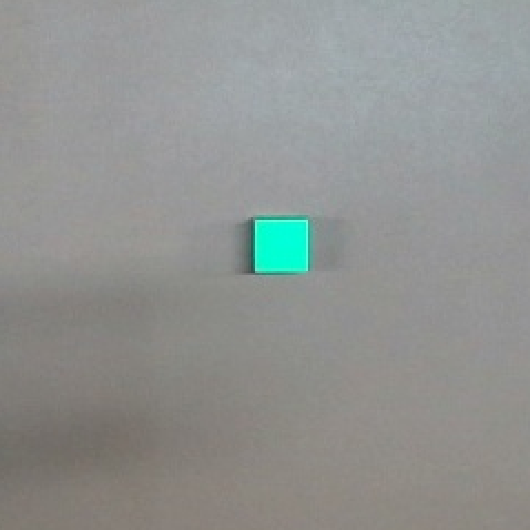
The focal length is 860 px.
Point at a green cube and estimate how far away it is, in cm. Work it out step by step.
Location: (280, 236)
Endpoints: (253, 246), (309, 246)
Span in pixels = 309 - 253 = 56 px
Actual span: about 3.6 cm
Depth = focal length * actual span / span in pixels = 860 * 3.6 / 56 = 55.3 cm
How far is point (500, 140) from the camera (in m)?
0.572
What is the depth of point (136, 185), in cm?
58.6
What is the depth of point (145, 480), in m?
0.631
